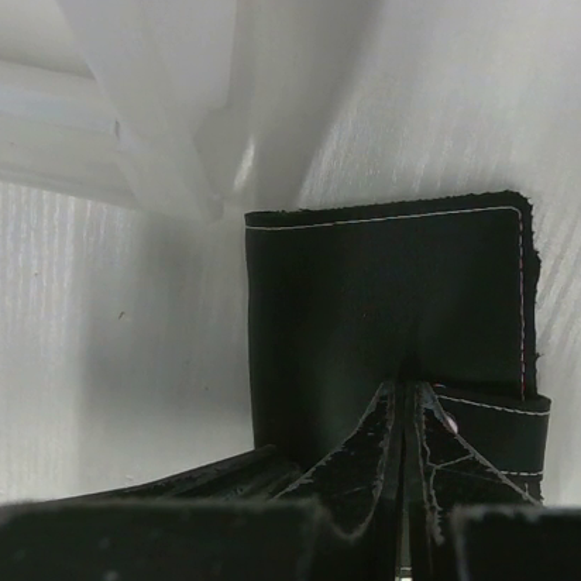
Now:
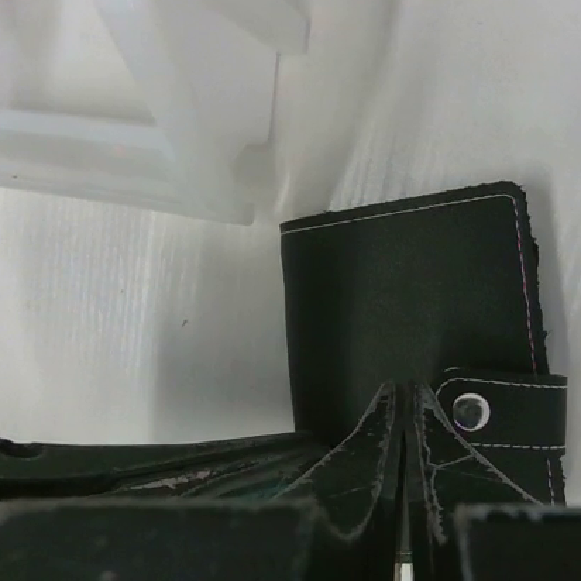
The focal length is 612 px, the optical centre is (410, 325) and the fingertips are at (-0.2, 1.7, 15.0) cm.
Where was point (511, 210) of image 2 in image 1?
[515, 225]
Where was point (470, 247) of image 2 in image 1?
[466, 262]
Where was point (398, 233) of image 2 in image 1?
[386, 241]
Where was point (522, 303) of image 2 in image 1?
[517, 325]
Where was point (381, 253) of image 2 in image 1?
[365, 261]
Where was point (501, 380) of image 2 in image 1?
[485, 403]
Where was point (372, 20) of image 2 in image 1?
out of view
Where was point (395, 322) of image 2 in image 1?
[383, 337]
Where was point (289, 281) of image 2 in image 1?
[254, 283]
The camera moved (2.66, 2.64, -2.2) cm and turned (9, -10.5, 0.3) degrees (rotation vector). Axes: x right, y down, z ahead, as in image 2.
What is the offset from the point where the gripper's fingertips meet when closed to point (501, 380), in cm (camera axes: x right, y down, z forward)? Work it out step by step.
In image 1: (485, 403)
Lens distortion: small
Corrected for the turn = (485, 403) rotated by (-9, 10.5, -0.3) degrees = (608, 509)
Disparity in y = 509 - 380 = 129 px
Pixels from centre = 509 - 325 = 184 px
Depth = (focal length · move down - pixels from centre · move ahead) / disparity = (612 · 2.64 - 184 · (-2.2)) / 129 = (1615.68 - (-404.8)) / 129 = 2020.48 / 129 = 15.7 cm
Right of the camera = (x - centre x) · depth / focal length = (501 - 410) · 15.7 / 612 = 2.3 cm
Down from the camera = (y - centre y) · depth / focal length = (380 - 325) · 15.7 / 612 = 1.4 cm
From the fingertips = (right, down, depth) - fingertips = (2.3, 1.4, 15.7) - (-0.2, 1.7, 15.0) = (2.5, -0.3, 0.7) cm
Between the fingers? maybe
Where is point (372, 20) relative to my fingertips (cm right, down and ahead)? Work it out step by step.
In image 1: out of view, so can't triangulate
Estimated depth ≈ 17.8 cm
Right of the camera = (x - centre x) · depth / focal length = (372 - 410) · 17.8 / 612 = -1.1 cm
Down from the camera = (y - centre y) · depth / focal length = (20 - 325) · 17.8 / 612 = -8.9 cm
From the fingertips = (right, down, depth) - fingertips = (-1.1, -8.9, 17.8) - (-0.2, 1.7, 15.0) = (-0.9, -10.6, 2.8) cm
Between the fingers? no
